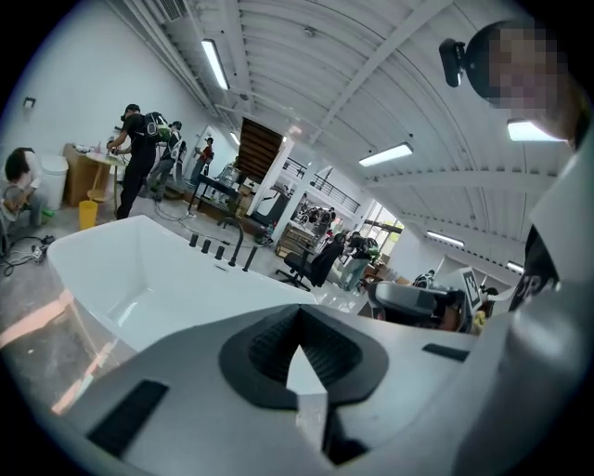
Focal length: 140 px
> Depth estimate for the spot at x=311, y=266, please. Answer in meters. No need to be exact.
About 1.97 meters from the camera.
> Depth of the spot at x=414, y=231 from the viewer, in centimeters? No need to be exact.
That's 407 centimeters.
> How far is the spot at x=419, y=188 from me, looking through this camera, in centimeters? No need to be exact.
228 centimeters from the camera.
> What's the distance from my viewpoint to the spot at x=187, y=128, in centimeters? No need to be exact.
244 centimeters or so.
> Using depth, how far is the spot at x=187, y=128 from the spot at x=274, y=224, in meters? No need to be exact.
Best guess: 3.47 meters.
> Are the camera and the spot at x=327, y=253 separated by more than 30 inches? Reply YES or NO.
YES
